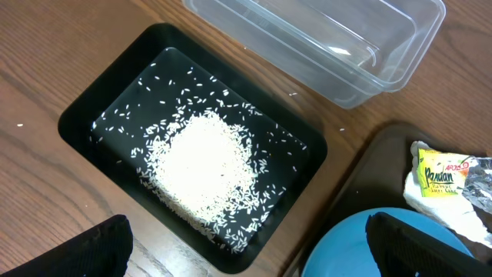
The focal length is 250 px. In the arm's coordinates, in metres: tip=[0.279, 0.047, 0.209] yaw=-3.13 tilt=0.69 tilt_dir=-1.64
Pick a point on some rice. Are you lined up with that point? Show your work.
Rice: pixel (204, 165)
Going straight down, the gripper lands at: (234, 207)
Offset right in the picture ≈ -0.040 m
Offset up in the picture ≈ 0.052 m
Picture right, in the arm's axes = (cos(yaw), sin(yaw)) = (cos(-3.13), sin(-3.13)) = (-1.000, -0.012)
Picture up, in the arm's axes = (-sin(yaw), cos(yaw)) = (0.012, -1.000)
Move = offset right × picture right + offset up × picture up = -0.040 × (-1.000, -0.012) + 0.052 × (0.012, -1.000) = (0.041, -0.052) m
New position = tip + move = (0.279, 0.047) + (0.041, -0.052) = (0.320, -0.005) m
Length of the move = √(0.041² + (-0.052)²) = 0.066 m
Lined up (within 0.02 m)? 0.066 ≥ 0.02, so no
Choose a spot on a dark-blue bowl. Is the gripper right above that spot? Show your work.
Dark-blue bowl: pixel (342, 250)
Going straight down, the gripper lands at: (234, 207)
Offset right in the picture ≈ 0.126 m
Offset up in the picture ≈ -0.047 m
Picture right, in the arm's axes = (cos(yaw), sin(yaw)) = (cos(-3.13), sin(-3.13)) = (-1.000, -0.012)
Picture up, in the arm's axes = (-sin(yaw), cos(yaw)) = (0.012, -1.000)
Move = offset right × picture right + offset up × picture up = 0.126 × (-1.000, -0.012) + (-0.047) × (0.012, -1.000) = (-0.127, 0.045) m
New position = tip + move = (0.279, 0.047) + (-0.127, 0.045) = (0.152, 0.092) m
Length of the move = √((-0.127)² + 0.045²) = 0.135 m
Lined up (within 0.02 m)? 0.135 ≥ 0.02, so no
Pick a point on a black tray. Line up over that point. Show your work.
Black tray: pixel (85, 115)
Going straight down, the gripper lands at: (234, 207)
Offset right in the picture ≈ -0.187 m
Offset up in the picture ≈ 0.108 m
Picture right, in the arm's axes = (cos(yaw), sin(yaw)) = (cos(-3.13), sin(-3.13)) = (-1.000, -0.012)
Picture up, in the arm's axes = (-sin(yaw), cos(yaw)) = (0.012, -1.000)
Move = offset right × picture right + offset up × picture up = -0.187 × (-1.000, -0.012) + 0.108 × (0.012, -1.000) = (0.188, -0.106) m
New position = tip + move = (0.279, 0.047) + (0.188, -0.106) = (0.467, -0.059) m
Length of the move = √(0.188² + (-0.106)²) = 0.216 m
Already lined up (within 0.02 m)? 0.216 ≥ 0.02, so no
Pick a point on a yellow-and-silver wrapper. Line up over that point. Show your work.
Yellow-and-silver wrapper: pixel (446, 173)
Going straight down, the gripper lands at: (234, 207)
Offset right in the picture ≈ 0.250 m
Offset up in the picture ≈ 0.041 m
Picture right, in the arm's axes = (cos(yaw), sin(yaw)) = (cos(-3.13), sin(-3.13)) = (-1.000, -0.012)
Picture up, in the arm's axes = (-sin(yaw), cos(yaw)) = (0.012, -1.000)
Move = offset right × picture right + offset up × picture up = 0.250 × (-1.000, -0.012) + 0.041 × (0.012, -1.000) = (-0.250, -0.044) m
New position = tip + move = (0.279, 0.047) + (-0.250, -0.044) = (0.029, 0.003) m
Length of the move = √((-0.250)² + (-0.044)²) = 0.254 m
Already lined up (within 0.02 m)? 0.254 ≥ 0.02, so no
